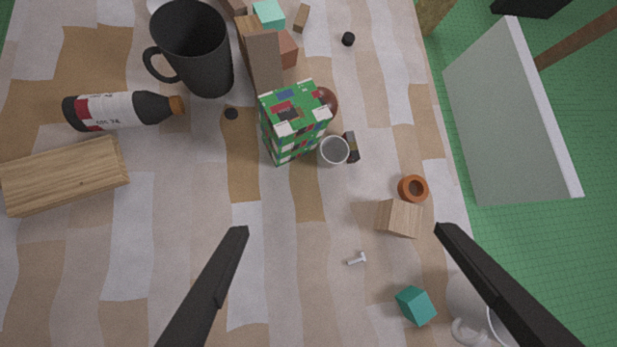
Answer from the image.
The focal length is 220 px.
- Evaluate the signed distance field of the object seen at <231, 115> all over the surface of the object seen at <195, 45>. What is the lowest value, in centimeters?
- 2.6 centimeters
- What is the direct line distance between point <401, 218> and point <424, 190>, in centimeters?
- 9.7 centimeters
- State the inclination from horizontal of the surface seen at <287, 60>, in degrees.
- 90 degrees
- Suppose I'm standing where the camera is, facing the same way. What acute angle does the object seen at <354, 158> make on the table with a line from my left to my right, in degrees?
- 79 degrees
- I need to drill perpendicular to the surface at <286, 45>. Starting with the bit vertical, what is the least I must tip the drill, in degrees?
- 1 degree
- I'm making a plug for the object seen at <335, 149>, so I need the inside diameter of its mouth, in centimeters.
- 4.7 centimeters
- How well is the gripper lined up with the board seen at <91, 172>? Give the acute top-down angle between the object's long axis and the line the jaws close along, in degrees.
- 23 degrees
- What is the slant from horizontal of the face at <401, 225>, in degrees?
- 0 degrees
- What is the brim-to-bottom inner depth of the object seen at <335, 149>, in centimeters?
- 3.8 centimeters
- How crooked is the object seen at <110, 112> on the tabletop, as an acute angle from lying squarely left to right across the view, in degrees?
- 13 degrees
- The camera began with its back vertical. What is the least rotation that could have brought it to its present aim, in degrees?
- 73 degrees
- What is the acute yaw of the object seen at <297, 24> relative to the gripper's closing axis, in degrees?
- 74 degrees
